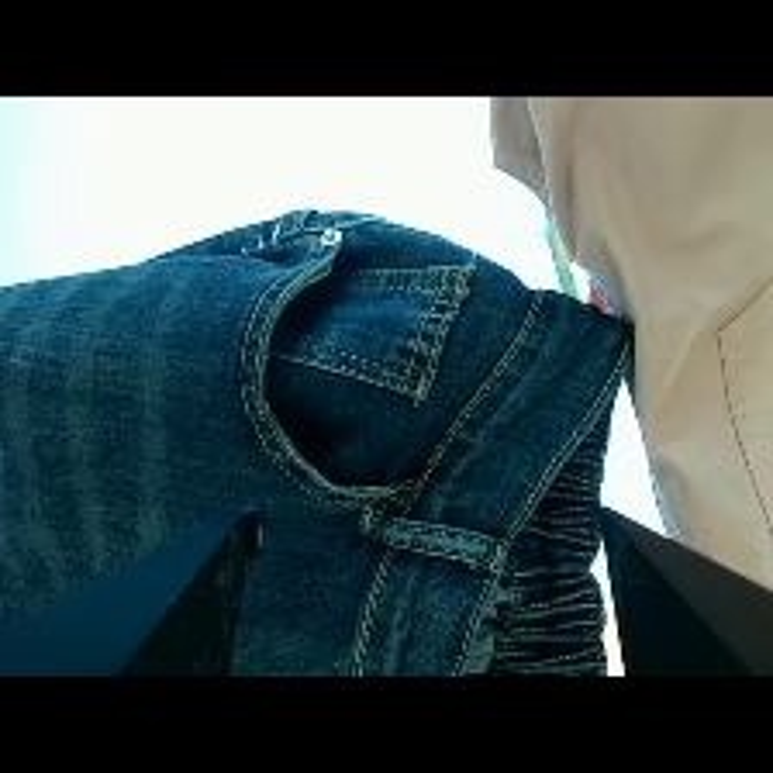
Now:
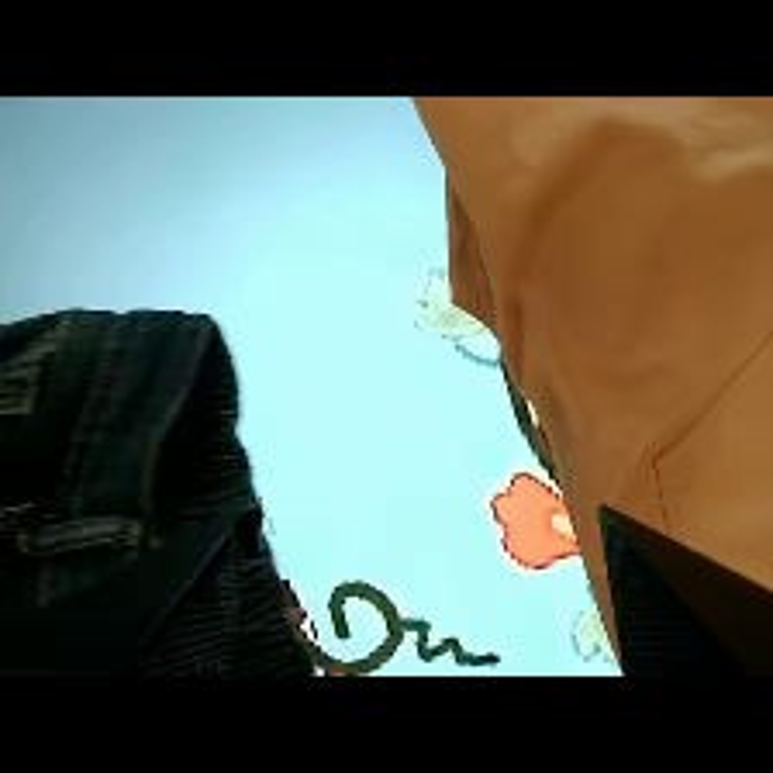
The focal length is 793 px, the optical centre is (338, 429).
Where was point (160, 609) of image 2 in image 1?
on the gripper
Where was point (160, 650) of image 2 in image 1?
on the gripper
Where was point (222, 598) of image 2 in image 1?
on the gripper
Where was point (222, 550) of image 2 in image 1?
on the gripper
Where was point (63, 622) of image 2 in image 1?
on the gripper
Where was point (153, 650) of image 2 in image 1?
on the gripper
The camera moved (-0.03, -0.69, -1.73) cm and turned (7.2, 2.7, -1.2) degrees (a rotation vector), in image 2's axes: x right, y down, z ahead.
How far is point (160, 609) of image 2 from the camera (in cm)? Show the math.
Same point in image 1: it moves with the camera, so can't triangulate
Depth ~ 11.9 cm
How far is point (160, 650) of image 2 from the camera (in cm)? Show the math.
Same point in image 1: it moves with the camera, so can't triangulate
Depth ~ 12.0 cm
